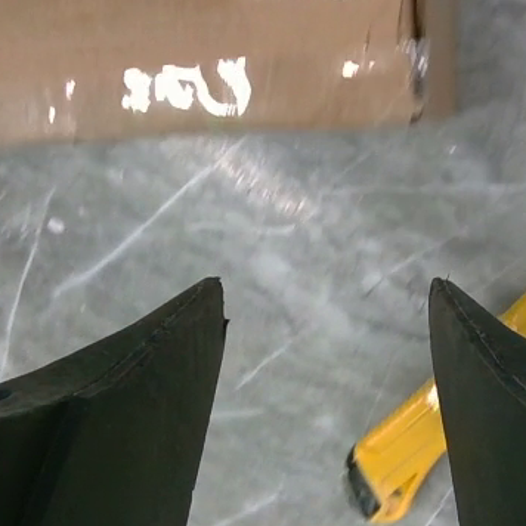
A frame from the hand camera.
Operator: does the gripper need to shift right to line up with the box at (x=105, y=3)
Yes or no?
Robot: No.
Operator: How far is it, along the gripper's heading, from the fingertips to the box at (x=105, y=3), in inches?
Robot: About 1.0 in.
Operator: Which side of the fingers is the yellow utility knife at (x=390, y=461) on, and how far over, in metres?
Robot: Right: 0.023 m.
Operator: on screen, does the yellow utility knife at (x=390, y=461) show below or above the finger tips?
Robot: Below.
